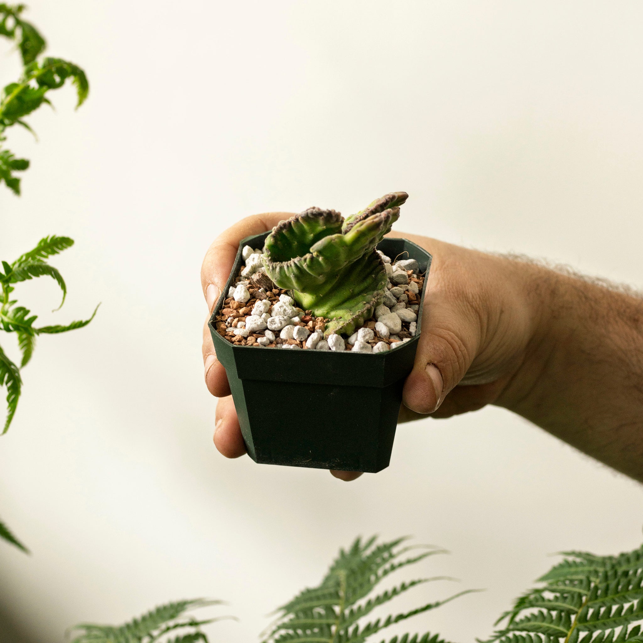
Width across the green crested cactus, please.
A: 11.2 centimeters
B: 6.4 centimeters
B
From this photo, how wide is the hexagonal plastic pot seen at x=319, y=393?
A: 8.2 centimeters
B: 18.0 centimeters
A
